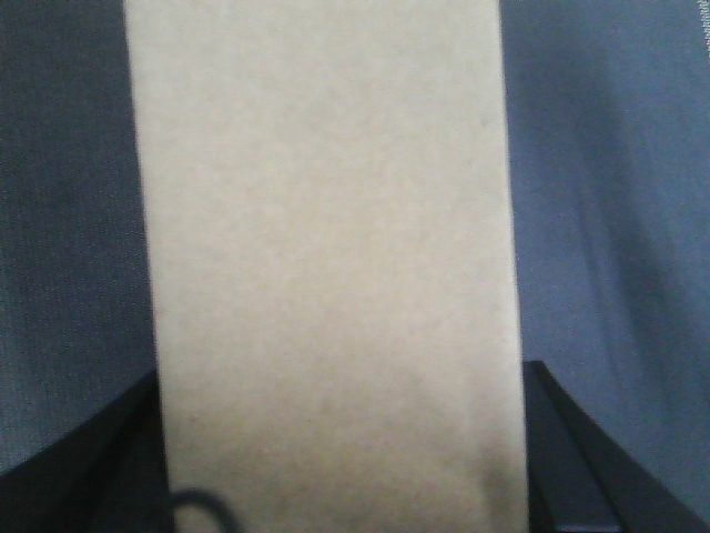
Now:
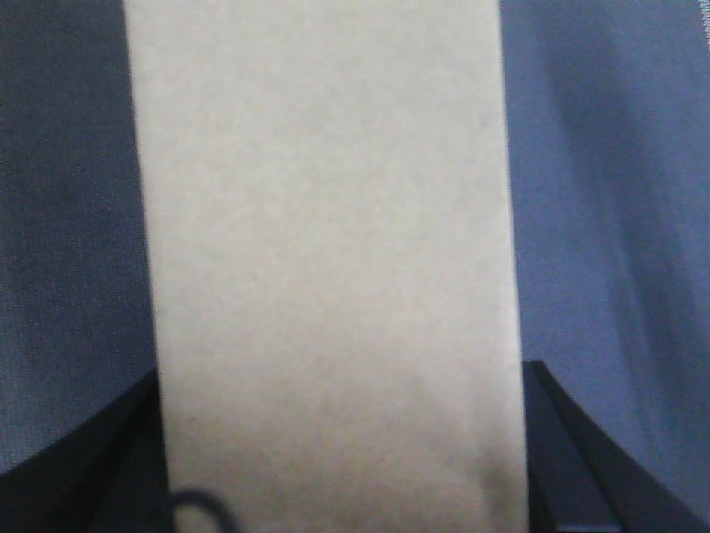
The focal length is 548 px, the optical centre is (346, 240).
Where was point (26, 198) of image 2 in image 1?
[24, 199]
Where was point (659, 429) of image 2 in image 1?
[657, 429]
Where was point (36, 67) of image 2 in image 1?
[34, 67]
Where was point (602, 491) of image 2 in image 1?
on the gripper
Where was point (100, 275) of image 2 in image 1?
[99, 277]
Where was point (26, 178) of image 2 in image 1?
[24, 179]
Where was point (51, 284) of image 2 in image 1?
[50, 286]
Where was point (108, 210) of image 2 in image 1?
[107, 211]
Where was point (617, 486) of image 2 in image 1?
on the gripper
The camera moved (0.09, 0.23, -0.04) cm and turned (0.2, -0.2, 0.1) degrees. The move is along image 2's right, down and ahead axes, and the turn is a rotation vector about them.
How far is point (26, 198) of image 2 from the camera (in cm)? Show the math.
Same point in image 1: (24, 199)
Lens distortion: small
Corrected for the turn = (24, 199) rotated by (-0.2, 0.2, -0.1) degrees = (27, 202)
Shift in y = 202 - 198 = 4 px, too small to triangulate
Estimated depth ~ 26.7 cm
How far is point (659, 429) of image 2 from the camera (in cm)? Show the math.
Same point in image 1: (657, 429)
Lens distortion: small
Corrected for the turn = (657, 429) rotated by (-0.2, 0.2, -0.1) degrees = (660, 431)
Shift in y = 431 - 429 = 2 px, too small to triangulate
Estimated depth ~ 46.1 cm
